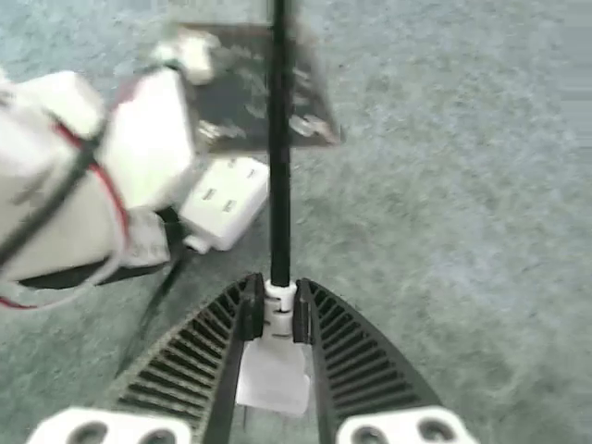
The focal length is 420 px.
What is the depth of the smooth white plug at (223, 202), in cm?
22.0
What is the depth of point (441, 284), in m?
0.223
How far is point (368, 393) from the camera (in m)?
0.085
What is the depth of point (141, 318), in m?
0.213
